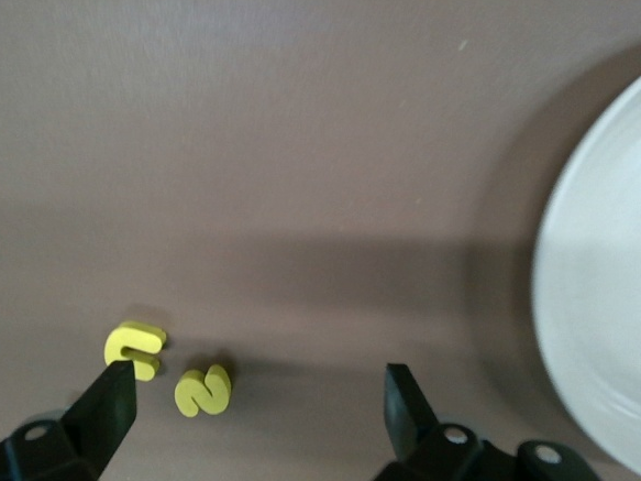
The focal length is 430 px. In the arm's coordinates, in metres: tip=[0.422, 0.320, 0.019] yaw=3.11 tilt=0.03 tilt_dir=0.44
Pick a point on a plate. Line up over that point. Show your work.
Plate: at (588, 247)
Where the gripper would land: (269, 340)
Offset right in the image ≈ 0.137 m
Offset up in the image ≈ 0.043 m
Image right, in the arm's axes = (cos(yaw), sin(yaw)) = (cos(3.11), sin(3.11)) = (-1.000, 0.032)
Image up, in the arm's axes = (-sin(yaw), cos(yaw)) = (-0.032, -1.000)
Move = offset right · image right + offset up · image up = 0.137 · (-1.000, 0.032) + 0.043 · (-0.032, -1.000) = (-0.138, -0.039) m
Goal = tip + move = (0.422, 0.320) + (-0.138, -0.039) = (0.284, 0.281) m
Length of the move = √((-0.138)² + (-0.039)²) = 0.143 m
Lined up before moving (within 0.02 m)? 0.143 ≥ 0.02, so no
